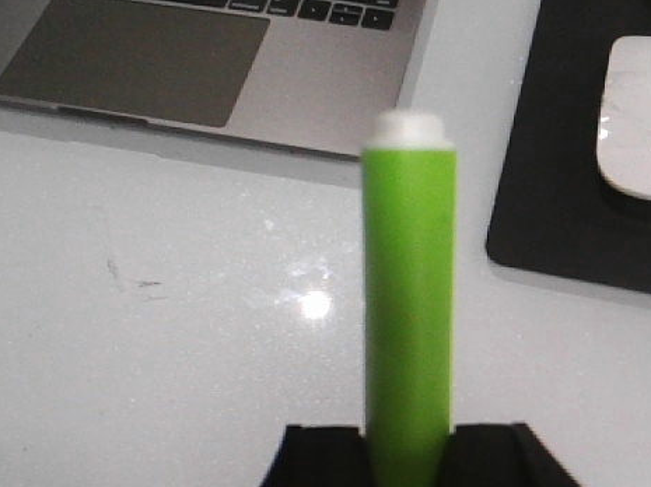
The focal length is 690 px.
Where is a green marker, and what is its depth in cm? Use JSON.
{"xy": [408, 160], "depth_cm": 9.6}
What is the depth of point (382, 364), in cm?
10.5
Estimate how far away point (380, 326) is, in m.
0.103
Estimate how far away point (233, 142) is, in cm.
37.0
